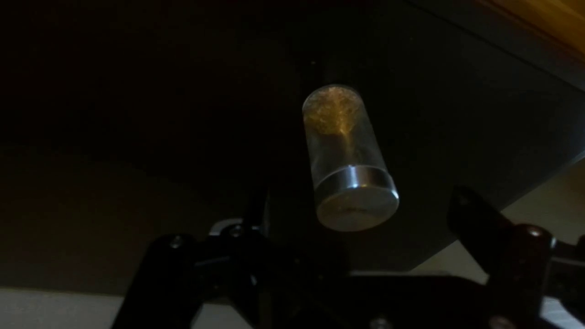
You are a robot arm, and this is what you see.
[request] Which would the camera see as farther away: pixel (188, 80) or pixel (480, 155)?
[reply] Farther: pixel (480, 155)
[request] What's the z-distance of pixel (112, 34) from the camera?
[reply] Depth: 0.195 meters.
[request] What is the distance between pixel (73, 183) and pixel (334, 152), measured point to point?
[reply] The distance is about 0.233 meters.
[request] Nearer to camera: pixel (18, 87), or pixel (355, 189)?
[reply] The nearer one is pixel (355, 189).
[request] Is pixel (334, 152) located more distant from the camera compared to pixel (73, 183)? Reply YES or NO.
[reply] NO
